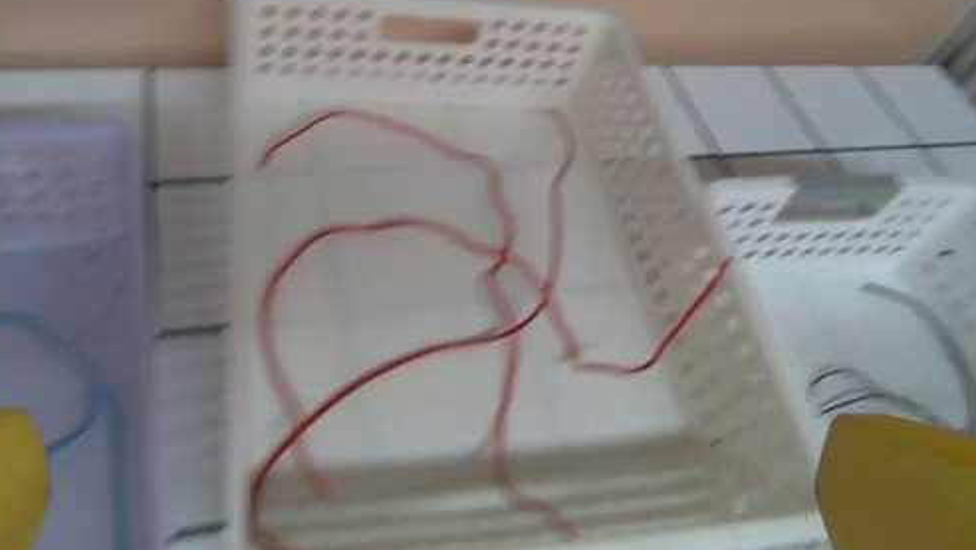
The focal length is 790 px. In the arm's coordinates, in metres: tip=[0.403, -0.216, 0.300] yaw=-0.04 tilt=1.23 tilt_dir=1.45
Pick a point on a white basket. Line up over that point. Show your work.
White basket: at (677, 459)
Going straight down, the gripper lands: below the picture
Error right in the picture ≈ 0.199 m
Error up in the picture ≈ 0.131 m
Picture right, in the arm's axes = (cos(yaw), sin(yaw)) = (cos(-0.04), sin(-0.04)) = (0.999, -0.040)
Picture up, in the arm's axes = (-sin(yaw), cos(yaw)) = (0.040, 0.999)
Move = error right × picture right + error up × picture up = 0.199 × (0.999, -0.040) + 0.131 × (0.040, 0.999) = (0.204, 0.123) m
Goal = tip + move = (0.403, -0.216) + (0.204, 0.123) = (0.607, -0.093) m
Length of the move = √(0.204² + 0.123²) = 0.238 m
Lined up to begin with (within 0.02 m)? 0.238 ≥ 0.02, so no
